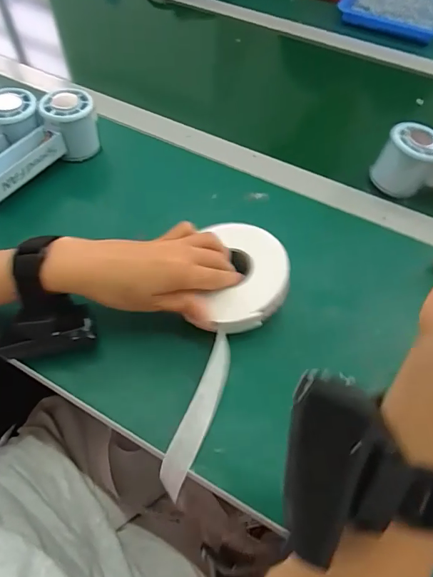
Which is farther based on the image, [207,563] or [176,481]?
[207,563]

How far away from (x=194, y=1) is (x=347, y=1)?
0.267 m

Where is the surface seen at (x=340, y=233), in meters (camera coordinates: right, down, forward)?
(0.127, -0.057, 0.430)

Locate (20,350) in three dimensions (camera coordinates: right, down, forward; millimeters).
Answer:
(-151, 47, 315)

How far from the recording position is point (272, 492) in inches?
11.35

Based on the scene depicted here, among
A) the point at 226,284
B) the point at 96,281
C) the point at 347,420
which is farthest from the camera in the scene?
the point at 226,284

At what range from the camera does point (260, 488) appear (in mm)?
290

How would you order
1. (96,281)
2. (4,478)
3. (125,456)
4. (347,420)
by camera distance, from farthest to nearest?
(125,456) → (4,478) → (96,281) → (347,420)

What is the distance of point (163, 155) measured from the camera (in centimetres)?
47.7

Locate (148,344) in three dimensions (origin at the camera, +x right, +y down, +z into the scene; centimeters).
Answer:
(-5.8, 4.7, 35.2)

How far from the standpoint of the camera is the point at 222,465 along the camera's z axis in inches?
11.77

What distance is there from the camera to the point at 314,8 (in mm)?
739

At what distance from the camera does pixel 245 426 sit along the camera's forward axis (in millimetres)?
312

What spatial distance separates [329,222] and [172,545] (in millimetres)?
387

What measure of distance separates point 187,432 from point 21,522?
0.206 m

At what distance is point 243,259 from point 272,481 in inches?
6.71

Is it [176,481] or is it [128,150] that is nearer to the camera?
[176,481]

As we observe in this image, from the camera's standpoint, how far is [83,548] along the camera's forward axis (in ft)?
1.267

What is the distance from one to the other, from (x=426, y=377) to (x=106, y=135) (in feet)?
1.461

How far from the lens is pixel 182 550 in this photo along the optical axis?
0.459 metres

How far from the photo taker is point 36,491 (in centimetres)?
40.3

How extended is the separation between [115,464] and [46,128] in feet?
1.220
